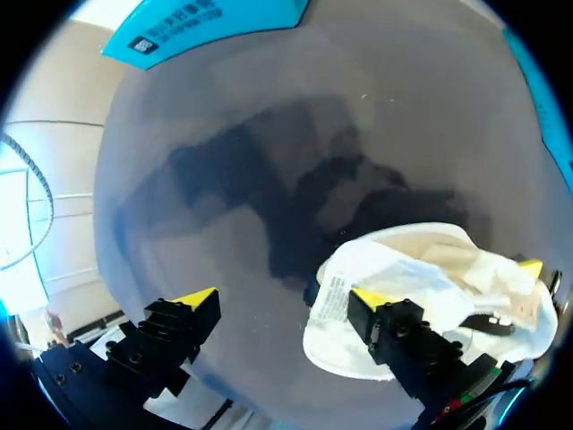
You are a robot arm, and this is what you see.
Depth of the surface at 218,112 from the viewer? 182 millimeters
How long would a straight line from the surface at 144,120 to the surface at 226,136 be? 211 millimeters
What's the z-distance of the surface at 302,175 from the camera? 162 millimeters
